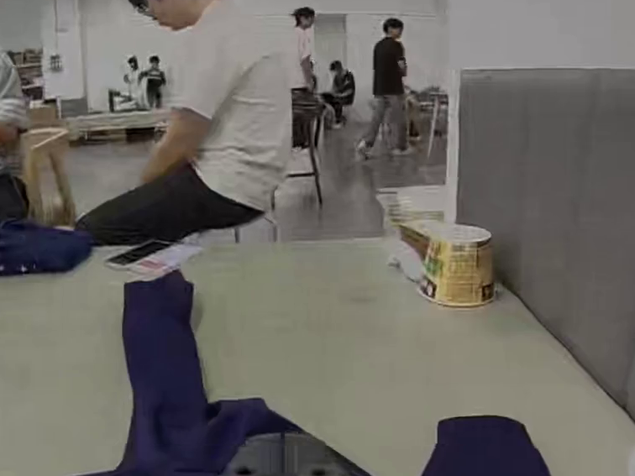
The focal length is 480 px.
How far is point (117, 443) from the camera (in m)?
0.446
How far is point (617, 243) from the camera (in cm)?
46.8
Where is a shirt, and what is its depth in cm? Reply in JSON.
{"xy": [237, 81], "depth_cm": 111.1}
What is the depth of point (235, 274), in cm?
88.7
